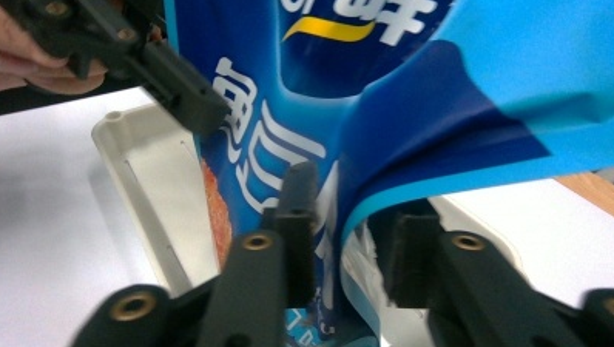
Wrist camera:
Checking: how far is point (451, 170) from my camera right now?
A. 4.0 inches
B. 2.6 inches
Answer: B
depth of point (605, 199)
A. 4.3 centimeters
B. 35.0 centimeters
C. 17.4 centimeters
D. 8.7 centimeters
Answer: B
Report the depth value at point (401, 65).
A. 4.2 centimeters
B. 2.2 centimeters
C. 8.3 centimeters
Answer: C
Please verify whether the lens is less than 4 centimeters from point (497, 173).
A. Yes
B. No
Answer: B
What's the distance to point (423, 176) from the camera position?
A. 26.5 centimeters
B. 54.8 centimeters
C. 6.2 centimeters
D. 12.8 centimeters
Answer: C
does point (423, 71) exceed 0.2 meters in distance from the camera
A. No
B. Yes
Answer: A
